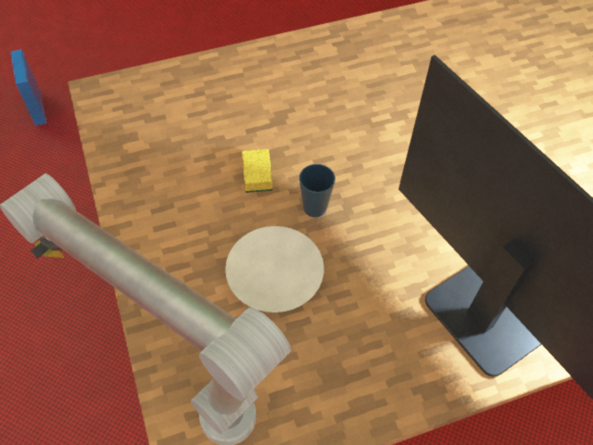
Query: Out of the cup located at (316, 183) and the monitor located at (502, 233), which one is the farther away?
Result: the cup
Query: Which of the plate located at (274, 269) or point (52, 233) is the shorter distance from the camera?
Result: point (52, 233)
Query: Give me the range from the camera to the sponge located at (257, 171). Roughly is fine.
Result: 153 cm
Query: Point (3, 108): less than 550 cm from camera? (yes/no)
Result: yes
